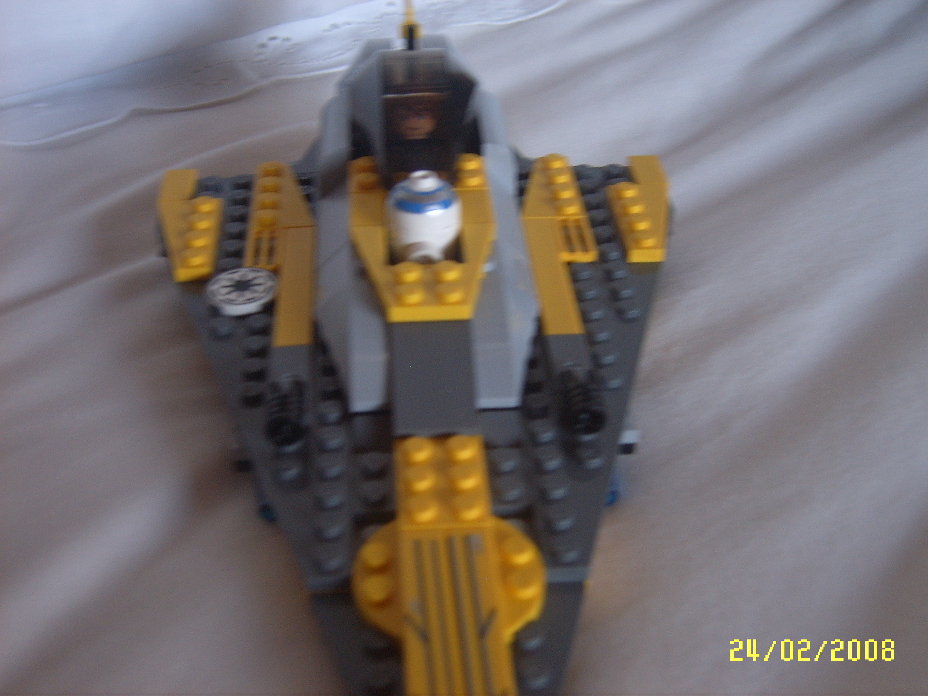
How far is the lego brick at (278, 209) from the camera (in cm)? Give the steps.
Opposite edges: (287, 165), (273, 271)
Physical size ≈ 2.6 cm
Size in pixels = √((287 − 273)² + (271 − 165)²) = 107 px
Focal length ≈ 1200 px
Distance = focal length × physical size ÷ size in pixels = 1200 × 2.6 ÷ 107 = 29.2 cm
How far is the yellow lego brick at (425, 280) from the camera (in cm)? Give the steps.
Opposite edges: (461, 153), (461, 320)
Physical size ≈ 3.6 cm
Size in pixels = 320 − 153 = 167 px
Distance = focal length × physical size ÷ size in pixels = 1200 × 3.6 ÷ 167 = 25.9 cm
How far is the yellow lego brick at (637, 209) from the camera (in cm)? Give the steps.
Opposite edges: (636, 155), (642, 262)
Physical size ≈ 2.7 cm
Size in pixels = √((642 − 636)² + (262 − 155)²) = 107 px
Distance = focal length × physical size ÷ size in pixels = 1200 × 2.7 ÷ 107 = 30.3 cm
